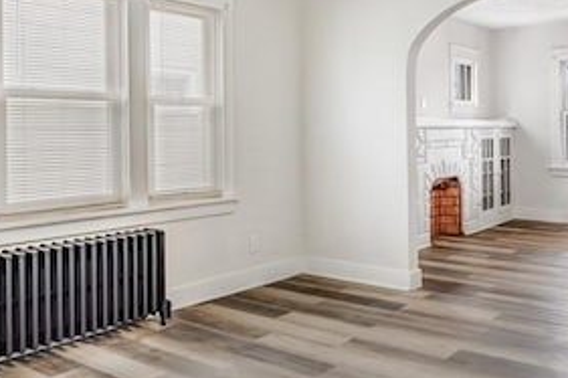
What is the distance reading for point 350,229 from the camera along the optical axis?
5285 mm

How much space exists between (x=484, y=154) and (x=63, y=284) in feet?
17.9

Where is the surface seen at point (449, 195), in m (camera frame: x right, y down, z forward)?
(2.04, 0.07, 7.28)

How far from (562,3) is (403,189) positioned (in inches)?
139

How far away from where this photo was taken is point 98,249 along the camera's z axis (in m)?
4.03

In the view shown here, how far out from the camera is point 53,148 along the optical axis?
400 cm

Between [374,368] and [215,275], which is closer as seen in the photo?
[374,368]

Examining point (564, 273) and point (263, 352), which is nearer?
point (263, 352)

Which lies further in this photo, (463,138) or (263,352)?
(463,138)

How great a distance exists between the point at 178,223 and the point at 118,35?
1387mm

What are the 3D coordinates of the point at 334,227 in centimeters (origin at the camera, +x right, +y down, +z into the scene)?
(47, 33, 540)

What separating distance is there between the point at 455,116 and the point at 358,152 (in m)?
3.13

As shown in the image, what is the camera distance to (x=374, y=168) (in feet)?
16.5

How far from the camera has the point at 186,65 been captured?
15.4 feet

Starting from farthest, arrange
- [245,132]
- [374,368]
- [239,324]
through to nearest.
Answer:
[245,132] → [239,324] → [374,368]

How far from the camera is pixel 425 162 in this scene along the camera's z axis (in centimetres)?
663

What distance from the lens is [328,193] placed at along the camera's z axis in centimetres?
542

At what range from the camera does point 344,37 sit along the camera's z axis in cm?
515

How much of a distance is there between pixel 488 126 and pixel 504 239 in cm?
164

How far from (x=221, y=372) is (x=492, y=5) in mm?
5321

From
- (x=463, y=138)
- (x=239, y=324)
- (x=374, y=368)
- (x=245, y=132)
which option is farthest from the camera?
(x=463, y=138)

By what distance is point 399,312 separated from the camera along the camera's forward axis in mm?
4312

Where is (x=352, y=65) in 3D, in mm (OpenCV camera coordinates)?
(598, -1056, 5117)
